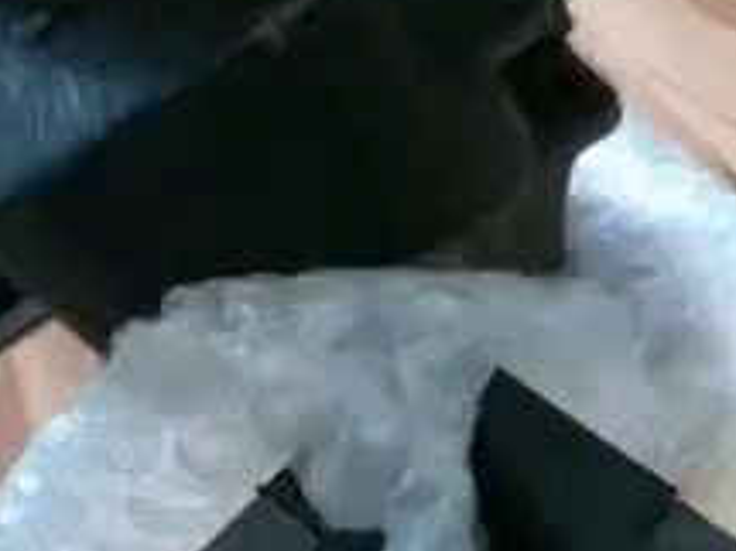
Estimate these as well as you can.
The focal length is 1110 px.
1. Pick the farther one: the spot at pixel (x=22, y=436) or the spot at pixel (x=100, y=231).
The spot at pixel (x=22, y=436), it's more distant.
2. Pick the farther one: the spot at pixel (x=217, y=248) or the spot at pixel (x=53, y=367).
The spot at pixel (x=53, y=367), it's more distant.
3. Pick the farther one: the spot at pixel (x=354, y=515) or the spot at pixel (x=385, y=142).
The spot at pixel (x=385, y=142), it's more distant.
